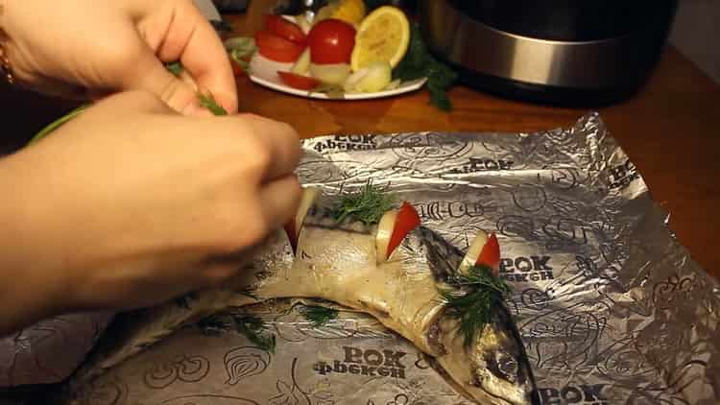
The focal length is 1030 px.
The camera's distance to the lemon slice at column 381, row 37 is greater than its distance to the tomato at column 403, row 226 by 0.294 meters.
The difference in camera distance, the white plate at column 275, row 82 minus the dill sprig at column 474, row 299, is 0.298 meters.
The onion slice at column 300, row 215 appears at a camera distance of 0.689 meters.
The spot at column 248, row 47 appears at a camera distance of 1.006 meters.
The distance between the lens and the spot at column 577, row 280 is 0.710 meters.
Straight-line distance, the lemon slice at column 381, row 37 to the dill sprig at column 474, row 299: 0.394 meters.
The spot at column 415, row 153 sits 0.825 meters from the camera.
